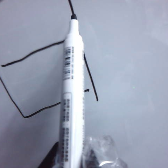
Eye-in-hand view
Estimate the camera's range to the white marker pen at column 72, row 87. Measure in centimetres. 10.1 centimetres.
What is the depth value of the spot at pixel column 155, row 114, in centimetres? 17.7 centimetres.
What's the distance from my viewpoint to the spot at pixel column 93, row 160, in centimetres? 8.4 centimetres.
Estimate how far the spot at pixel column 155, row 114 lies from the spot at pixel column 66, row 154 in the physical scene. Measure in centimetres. 12.7 centimetres.
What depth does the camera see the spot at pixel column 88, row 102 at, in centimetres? 18.4 centimetres.
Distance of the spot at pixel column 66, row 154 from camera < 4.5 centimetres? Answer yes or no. No.
